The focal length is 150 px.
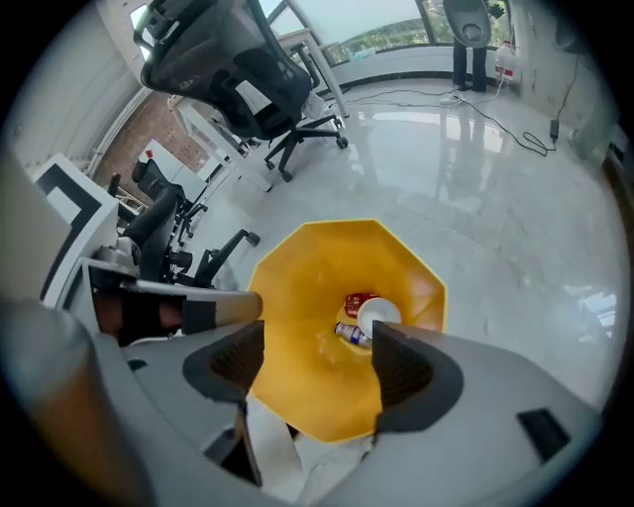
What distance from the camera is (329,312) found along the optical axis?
353mm

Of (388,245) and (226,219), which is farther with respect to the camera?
(226,219)

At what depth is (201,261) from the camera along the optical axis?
0.76m

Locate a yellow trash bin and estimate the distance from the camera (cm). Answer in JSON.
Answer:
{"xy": [296, 287], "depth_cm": 25.2}

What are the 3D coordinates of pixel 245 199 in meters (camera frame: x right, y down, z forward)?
(-0.552, -0.401, 1.079)

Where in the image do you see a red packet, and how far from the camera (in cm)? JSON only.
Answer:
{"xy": [359, 301], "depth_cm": 35.7}

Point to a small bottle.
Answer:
(351, 333)

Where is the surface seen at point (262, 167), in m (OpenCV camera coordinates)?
(-0.496, -0.769, 1.242)

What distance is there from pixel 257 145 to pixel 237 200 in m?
1.37

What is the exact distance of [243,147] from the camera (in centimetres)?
195.3

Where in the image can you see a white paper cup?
[378, 315]

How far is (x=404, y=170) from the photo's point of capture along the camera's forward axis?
48.7 cm

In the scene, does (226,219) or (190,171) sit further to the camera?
(190,171)

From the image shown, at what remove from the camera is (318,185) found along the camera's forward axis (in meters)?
0.69

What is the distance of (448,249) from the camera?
31.9cm

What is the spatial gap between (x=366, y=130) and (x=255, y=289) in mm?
1041

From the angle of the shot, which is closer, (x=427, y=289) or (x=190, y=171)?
(x=427, y=289)

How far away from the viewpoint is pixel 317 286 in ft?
0.94

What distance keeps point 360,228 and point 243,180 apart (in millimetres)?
1584

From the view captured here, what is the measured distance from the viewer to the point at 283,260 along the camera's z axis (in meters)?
0.21

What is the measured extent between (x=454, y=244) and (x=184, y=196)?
8.012 ft
